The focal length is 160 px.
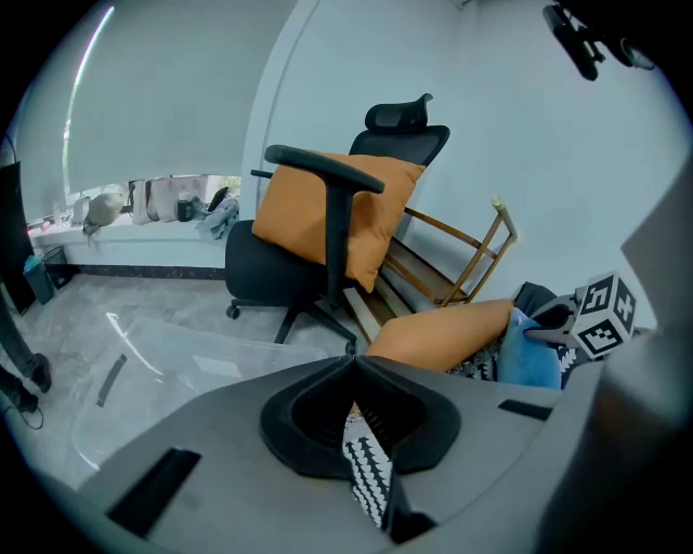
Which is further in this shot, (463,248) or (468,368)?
(463,248)

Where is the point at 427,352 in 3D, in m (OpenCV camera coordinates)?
(0.114, 0.112, 0.213)

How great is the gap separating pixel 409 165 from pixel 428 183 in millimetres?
622

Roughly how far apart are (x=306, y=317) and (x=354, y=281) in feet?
1.64

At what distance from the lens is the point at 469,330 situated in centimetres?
26.1

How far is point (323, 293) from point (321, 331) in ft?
1.33

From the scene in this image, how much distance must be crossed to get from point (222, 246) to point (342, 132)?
89.8cm

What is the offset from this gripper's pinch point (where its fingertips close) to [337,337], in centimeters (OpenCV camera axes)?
(-6.7, 26.1, 69.4)

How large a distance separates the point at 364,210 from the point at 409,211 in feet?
0.98

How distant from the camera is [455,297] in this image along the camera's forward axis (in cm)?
59.3

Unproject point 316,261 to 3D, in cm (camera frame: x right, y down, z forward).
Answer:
(-9.2, -4.1, 46.5)

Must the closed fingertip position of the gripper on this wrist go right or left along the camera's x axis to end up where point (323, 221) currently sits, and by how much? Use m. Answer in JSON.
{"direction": "left", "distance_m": 0.076}

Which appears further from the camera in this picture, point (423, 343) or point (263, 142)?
point (263, 142)

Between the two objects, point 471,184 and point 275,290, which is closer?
point 275,290

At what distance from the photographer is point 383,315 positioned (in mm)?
855

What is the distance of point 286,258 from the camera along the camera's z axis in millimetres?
471

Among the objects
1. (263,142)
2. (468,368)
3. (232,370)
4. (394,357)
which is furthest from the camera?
(263,142)

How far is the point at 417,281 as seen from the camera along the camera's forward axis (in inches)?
22.22

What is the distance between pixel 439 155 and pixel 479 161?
0.888 feet

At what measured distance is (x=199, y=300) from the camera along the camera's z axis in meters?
0.73

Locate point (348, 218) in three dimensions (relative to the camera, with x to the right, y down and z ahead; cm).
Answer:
(-0.1, -12.0, 33.3)

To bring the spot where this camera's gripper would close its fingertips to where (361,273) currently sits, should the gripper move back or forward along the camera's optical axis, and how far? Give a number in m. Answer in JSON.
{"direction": "forward", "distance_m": 0.317}

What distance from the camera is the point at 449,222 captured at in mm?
770

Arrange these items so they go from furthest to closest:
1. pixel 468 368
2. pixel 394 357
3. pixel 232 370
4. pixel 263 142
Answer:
1. pixel 263 142
2. pixel 232 370
3. pixel 468 368
4. pixel 394 357

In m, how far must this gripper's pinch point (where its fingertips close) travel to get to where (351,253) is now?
0.32

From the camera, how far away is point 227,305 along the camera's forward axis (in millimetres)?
768

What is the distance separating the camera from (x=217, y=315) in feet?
2.29
